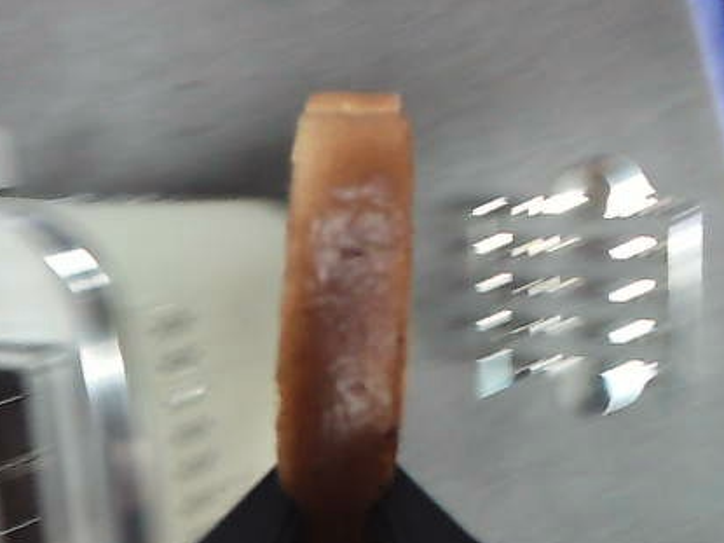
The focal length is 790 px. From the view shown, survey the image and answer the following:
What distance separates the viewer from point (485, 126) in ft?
1.23

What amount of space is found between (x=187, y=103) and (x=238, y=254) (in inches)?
5.44

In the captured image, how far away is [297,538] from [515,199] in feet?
0.91

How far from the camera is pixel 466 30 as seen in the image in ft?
1.22

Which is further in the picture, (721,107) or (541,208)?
(541,208)

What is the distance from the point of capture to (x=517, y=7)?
0.36 metres

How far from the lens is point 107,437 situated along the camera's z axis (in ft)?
0.83

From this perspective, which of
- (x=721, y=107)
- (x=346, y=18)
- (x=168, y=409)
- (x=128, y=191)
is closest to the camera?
(x=168, y=409)

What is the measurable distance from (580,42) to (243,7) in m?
0.17

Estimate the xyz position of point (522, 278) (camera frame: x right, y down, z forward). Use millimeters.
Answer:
(75, 3, 375)

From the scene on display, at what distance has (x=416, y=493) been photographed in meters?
0.12

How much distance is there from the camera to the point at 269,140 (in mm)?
420

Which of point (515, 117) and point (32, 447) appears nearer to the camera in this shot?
point (32, 447)

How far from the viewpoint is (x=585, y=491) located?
0.38 meters

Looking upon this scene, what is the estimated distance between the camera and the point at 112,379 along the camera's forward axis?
255mm

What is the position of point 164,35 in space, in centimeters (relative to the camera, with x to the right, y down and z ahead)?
(-10.8, -12.9, 43.7)

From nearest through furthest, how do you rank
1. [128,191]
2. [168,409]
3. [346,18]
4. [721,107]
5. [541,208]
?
[168,409] < [721,107] < [541,208] < [346,18] < [128,191]

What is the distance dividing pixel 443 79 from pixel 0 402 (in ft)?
0.79

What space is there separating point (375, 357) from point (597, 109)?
0.28 meters

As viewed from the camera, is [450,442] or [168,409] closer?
[168,409]

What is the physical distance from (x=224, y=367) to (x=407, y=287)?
216 millimetres

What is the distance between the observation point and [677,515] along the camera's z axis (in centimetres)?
36.0

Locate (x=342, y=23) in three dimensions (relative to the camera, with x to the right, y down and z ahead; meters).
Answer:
(-0.010, -0.122, 0.397)
